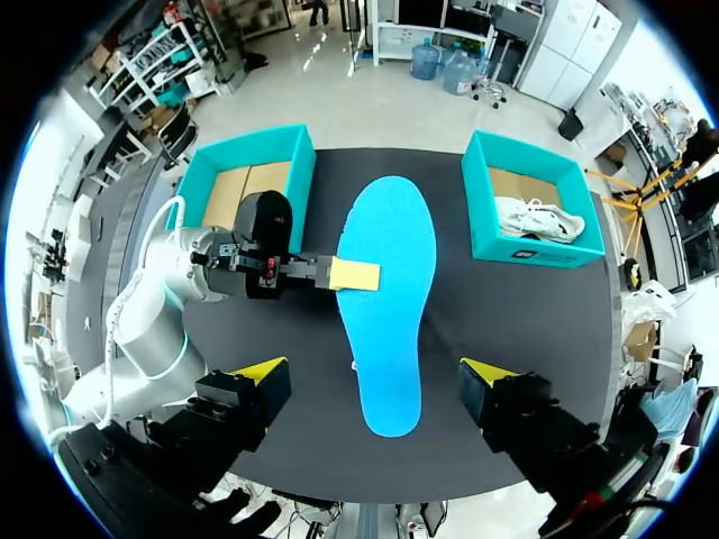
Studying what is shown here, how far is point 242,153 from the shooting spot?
0.541m

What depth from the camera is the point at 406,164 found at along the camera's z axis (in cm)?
59.3

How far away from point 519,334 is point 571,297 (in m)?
0.226

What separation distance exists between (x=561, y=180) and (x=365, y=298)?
2.526 feet

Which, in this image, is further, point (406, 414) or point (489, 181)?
point (489, 181)

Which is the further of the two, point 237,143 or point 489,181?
point 237,143

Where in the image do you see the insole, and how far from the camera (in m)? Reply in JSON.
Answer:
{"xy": [388, 292], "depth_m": 0.200}

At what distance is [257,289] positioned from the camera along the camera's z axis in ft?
0.676

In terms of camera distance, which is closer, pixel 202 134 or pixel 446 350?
pixel 446 350

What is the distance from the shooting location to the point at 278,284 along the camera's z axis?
0.645 feet

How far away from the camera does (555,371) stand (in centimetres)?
46.5

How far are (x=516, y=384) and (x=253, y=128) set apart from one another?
2.403 metres

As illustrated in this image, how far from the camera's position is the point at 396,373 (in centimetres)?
20.6

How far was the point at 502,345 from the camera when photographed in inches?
19.23

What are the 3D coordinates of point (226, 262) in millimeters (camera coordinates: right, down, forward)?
(-146, -14, 199)

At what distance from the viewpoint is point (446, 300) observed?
515mm

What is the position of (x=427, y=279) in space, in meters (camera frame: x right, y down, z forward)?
(0.045, 0.002, 0.198)

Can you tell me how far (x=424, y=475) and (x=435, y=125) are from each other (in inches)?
83.10
